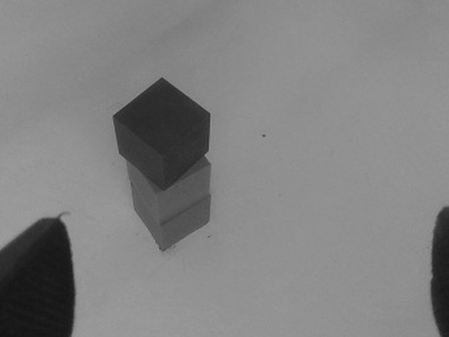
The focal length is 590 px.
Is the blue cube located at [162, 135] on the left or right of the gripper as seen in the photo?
left
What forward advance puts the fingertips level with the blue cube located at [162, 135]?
27.7 cm
